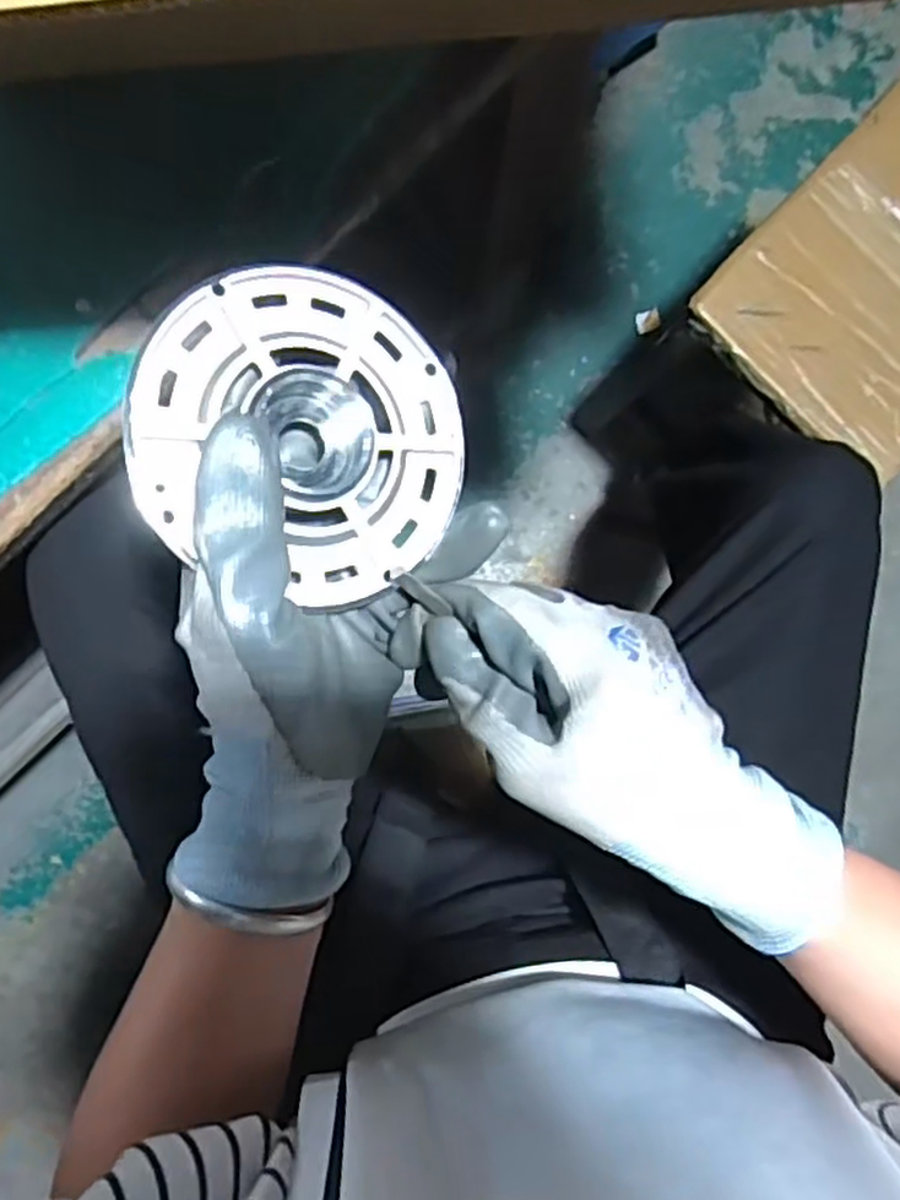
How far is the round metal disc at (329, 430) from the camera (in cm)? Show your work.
Endpoints: (303, 266), (303, 608)
Physical size ~ 11.3 cm
Size in the image = 608 - 266 = 342 px
Focal length ~ 840 px
Depth = focal length * physical size / size in the image = 840 * 11.3 / 342 = 27.8 cm
